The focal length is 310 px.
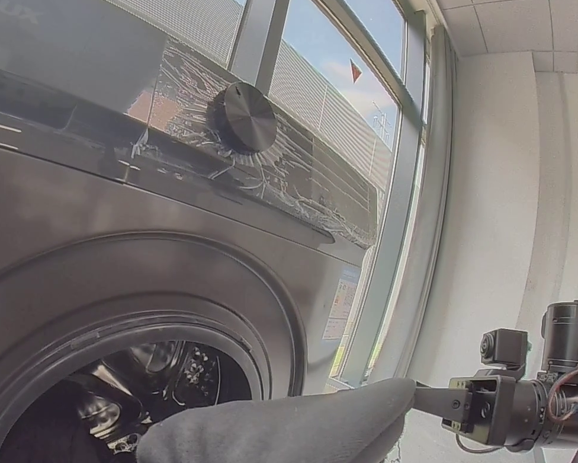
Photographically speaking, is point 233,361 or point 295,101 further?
point 295,101

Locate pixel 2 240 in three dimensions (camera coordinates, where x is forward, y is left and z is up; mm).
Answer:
(121, 155, -2)

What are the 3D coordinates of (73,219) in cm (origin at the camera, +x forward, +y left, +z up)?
(15.3, 12.6, 0.9)

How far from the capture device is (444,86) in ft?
7.644

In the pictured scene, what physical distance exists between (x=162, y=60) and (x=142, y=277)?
0.157 m

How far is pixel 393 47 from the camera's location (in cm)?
210.6

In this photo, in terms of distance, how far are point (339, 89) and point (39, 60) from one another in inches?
64.49

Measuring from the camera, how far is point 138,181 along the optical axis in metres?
0.183

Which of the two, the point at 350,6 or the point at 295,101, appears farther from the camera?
the point at 350,6

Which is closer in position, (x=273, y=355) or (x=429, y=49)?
(x=273, y=355)

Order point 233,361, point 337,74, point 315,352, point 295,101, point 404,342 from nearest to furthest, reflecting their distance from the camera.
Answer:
point 233,361, point 315,352, point 295,101, point 337,74, point 404,342

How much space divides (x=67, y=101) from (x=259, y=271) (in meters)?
0.213

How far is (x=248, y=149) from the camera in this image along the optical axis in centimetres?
23.9

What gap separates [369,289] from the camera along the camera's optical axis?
6.882 ft

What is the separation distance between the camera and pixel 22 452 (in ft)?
0.796

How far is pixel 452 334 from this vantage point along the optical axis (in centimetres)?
214.9

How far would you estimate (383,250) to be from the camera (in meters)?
2.152

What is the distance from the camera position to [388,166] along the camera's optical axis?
7.186ft

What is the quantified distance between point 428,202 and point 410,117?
62.2cm

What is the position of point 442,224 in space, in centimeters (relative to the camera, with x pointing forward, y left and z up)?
(233.0, -116.2, 6.1)

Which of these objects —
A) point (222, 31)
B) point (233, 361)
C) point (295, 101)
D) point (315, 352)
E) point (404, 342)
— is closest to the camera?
point (233, 361)

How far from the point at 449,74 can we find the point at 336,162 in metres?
2.682

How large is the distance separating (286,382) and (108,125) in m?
0.352
